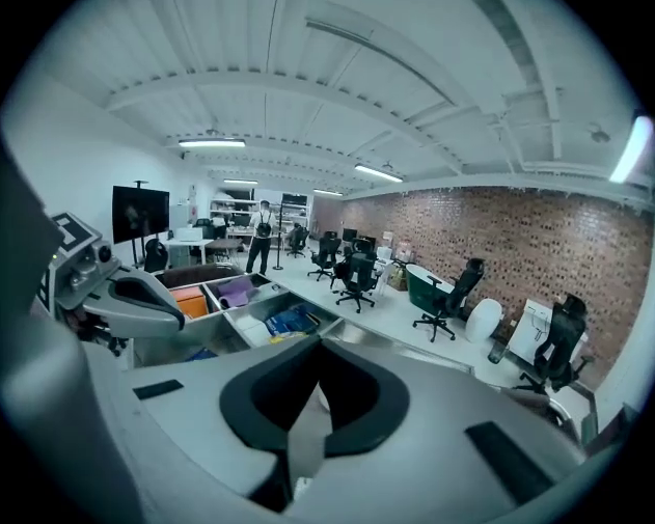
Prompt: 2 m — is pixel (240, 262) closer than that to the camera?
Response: No.

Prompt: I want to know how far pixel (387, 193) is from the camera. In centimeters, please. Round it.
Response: 430 cm or so.

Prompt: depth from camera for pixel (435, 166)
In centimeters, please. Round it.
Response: Approximately 265 cm.

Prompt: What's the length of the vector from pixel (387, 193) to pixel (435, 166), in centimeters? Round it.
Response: Somewhere around 173 cm.

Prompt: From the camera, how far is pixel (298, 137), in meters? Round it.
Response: Approximately 2.47 m.

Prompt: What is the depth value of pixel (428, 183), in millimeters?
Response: About 3002 mm from the camera.

